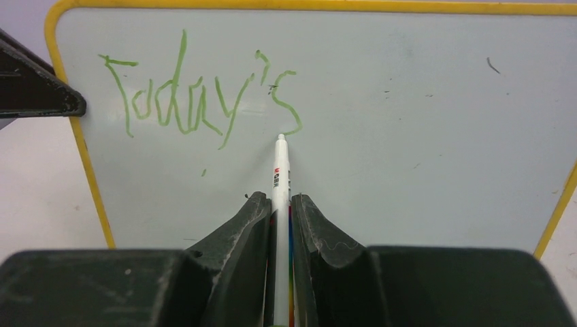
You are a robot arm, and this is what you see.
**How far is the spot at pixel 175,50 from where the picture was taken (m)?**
0.181 meters from the camera.

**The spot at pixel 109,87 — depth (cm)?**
It's about 19.0 centimeters away.

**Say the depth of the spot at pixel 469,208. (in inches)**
The depth is 8.4 inches.

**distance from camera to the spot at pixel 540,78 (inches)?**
It's about 7.0 inches away.

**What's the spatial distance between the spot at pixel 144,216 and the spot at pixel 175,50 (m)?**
Around 0.128 meters, point to point.

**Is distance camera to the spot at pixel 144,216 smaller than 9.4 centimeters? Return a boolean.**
false

